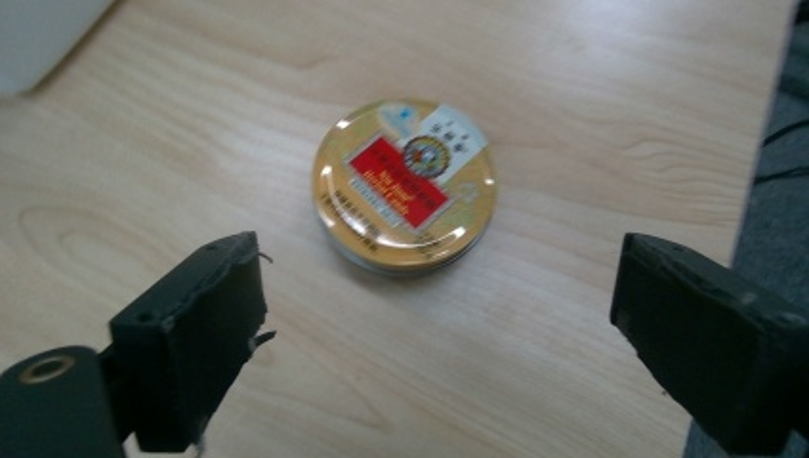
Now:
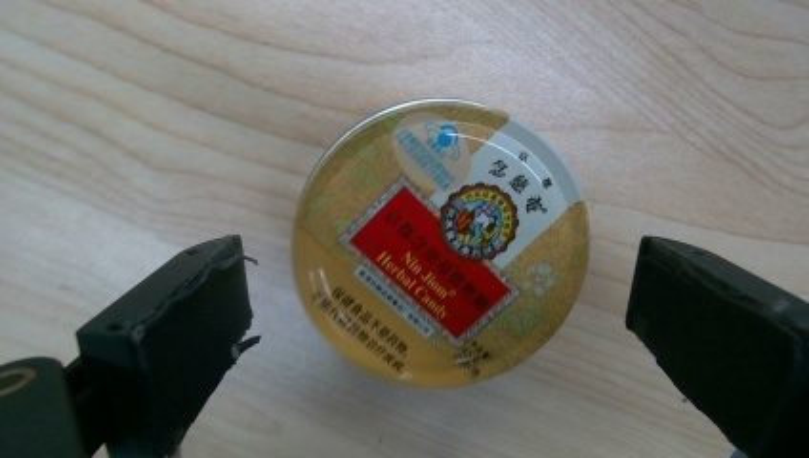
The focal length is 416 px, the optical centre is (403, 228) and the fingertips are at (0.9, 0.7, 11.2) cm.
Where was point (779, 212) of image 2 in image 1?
[642, 198]
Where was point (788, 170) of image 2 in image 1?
[637, 172]
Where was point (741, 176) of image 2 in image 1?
[606, 174]
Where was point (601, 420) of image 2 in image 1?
[558, 371]
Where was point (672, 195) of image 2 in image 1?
[564, 184]
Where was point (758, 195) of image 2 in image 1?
[622, 186]
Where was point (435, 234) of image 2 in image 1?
[400, 162]
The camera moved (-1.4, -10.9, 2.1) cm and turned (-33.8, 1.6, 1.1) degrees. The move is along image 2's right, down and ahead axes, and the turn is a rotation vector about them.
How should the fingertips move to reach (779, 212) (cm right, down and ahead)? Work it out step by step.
Match in image 1: (642, 198)
Lens distortion: small
With the camera's turn undone = (642, 198) rotated by (33.8, -1.6, -1.1) degrees = (684, -99)
Disparity in y = -99 - 212 = -311 px
Pixels from centre = -99 - 228 = -327 px
Depth = (focal length * move down - pixels from centre * move ahead) / disparity = (416 * (-10.9) - (-327) * 2.1) / (-311) = (-4534.4 - (-686.7)) / (-311) = -3847.7 / (-311) = 12.4 cm
Right of the camera = (x - centre x) * depth / focal length = (779 - 403) * 12.4 / 416 = 11.2 cm
Down from the camera = (y - centre y) * depth / focal length = (212 - 228) * 12.4 / 416 = -0.5 cm
From the fingertips = (right, down, depth) - fingertips = (11.2, -0.5, 12.4) - (0.9, 0.7, 11.2) = (10.3, -1.2, 1.2) cm
Between the fingers? no
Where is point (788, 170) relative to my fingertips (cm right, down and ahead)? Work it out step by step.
Match in image 1: (637, 172)
Lens distortion: small
With the camera's turn undone = (637, 172) rotated by (33.8, -1.6, -1.1) degrees = (690, -142)
Disparity in y = -142 - 170 = -312 px
Pixels from centre = -142 - 228 = -370 px
Depth = (focal length * move down - pixels from centre * move ahead) / disparity = (416 * (-10.9) - (-370) * 2.1) / (-312) = (-4534.4 - (-777)) / (-312) = -3757.4 / (-312) = 12.0 cm
Right of the camera = (x - centre x) * depth / focal length = (788 - 403) * 12.0 / 416 = 11.1 cm
Down from the camera = (y - centre y) * depth / focal length = (170 - 228) * 12.0 / 416 = -1.7 cm
From the fingertips = (right, down, depth) - fingertips = (11.1, -1.7, 12.0) - (0.9, 0.7, 11.2) = (10.2, -2.4, 0.8) cm
Between the fingers? no
